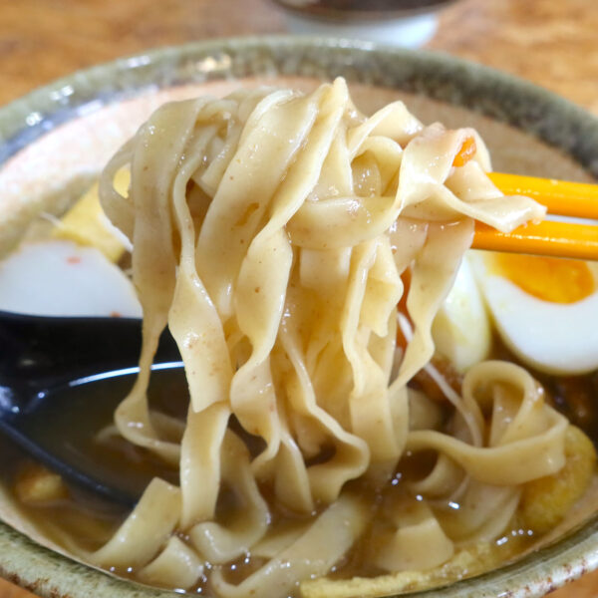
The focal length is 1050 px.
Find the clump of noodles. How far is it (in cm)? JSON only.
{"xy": [311, 339], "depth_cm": 27.1}
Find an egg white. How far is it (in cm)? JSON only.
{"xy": [462, 323], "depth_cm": 31.2}
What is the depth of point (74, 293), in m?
0.334
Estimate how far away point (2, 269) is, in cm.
33.1
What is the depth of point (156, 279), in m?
0.269
